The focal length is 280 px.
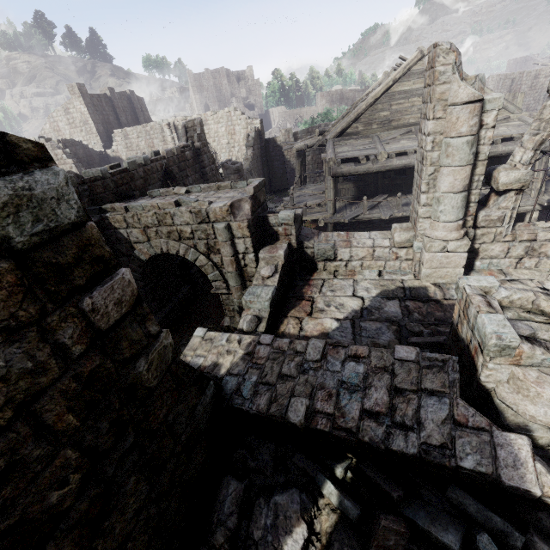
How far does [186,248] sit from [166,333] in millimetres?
5721

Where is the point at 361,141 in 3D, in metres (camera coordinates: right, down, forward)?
(4.32, -6.68, 13.75)

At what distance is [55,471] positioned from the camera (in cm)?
206

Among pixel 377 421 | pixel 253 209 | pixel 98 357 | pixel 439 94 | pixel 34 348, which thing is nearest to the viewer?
pixel 34 348

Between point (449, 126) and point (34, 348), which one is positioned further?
point (449, 126)

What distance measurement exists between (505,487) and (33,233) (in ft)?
15.1

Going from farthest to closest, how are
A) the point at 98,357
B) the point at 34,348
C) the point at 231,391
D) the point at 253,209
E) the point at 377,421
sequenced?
the point at 253,209, the point at 231,391, the point at 377,421, the point at 98,357, the point at 34,348

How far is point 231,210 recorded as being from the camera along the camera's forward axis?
25.1 ft

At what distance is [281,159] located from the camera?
31375 millimetres

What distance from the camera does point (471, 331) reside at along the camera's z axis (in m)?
3.74

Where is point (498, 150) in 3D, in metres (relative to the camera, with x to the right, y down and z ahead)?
(9.30, -5.18, 11.47)

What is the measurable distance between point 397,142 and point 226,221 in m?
9.84

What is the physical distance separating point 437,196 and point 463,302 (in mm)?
3864

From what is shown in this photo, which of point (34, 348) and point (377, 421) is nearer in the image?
point (34, 348)

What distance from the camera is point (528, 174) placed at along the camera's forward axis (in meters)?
6.43

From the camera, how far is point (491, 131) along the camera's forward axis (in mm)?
6055

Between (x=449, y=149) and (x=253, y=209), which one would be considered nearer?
(x=449, y=149)

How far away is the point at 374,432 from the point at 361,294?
4746 millimetres

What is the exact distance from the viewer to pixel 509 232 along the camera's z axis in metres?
7.27

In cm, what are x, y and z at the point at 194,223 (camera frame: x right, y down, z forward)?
(-237, -153, 812)

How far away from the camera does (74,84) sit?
30125mm

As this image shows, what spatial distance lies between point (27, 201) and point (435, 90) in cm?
741

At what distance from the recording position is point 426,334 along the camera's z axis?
5.71m
